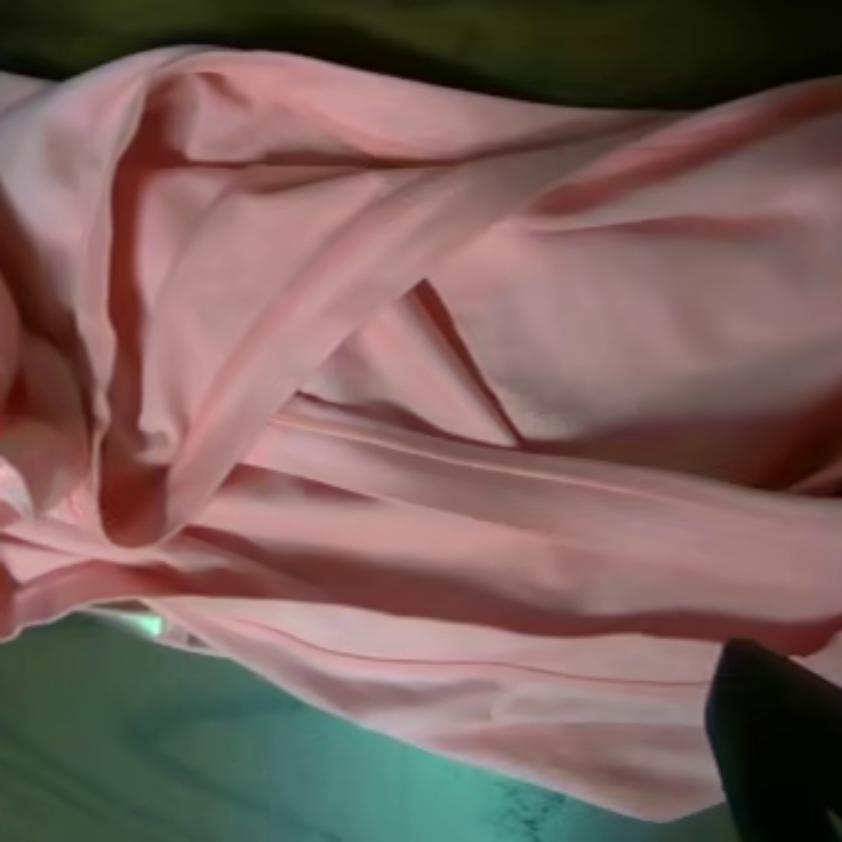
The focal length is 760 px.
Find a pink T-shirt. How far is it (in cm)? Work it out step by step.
Location: (366, 373)
Endpoints: (335, 713), (347, 67)
Apparent size = sqrt((347 - 335)^2 + (713 - 67)^2) = 646 px
Physical size ≈ 18.3 cm
Distance from the camera = focal length * physical size / apparent size = 760 * 18.3 / 646 = 21.5 cm
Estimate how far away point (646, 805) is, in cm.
19.2
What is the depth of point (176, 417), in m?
0.228
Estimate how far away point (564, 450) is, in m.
0.197
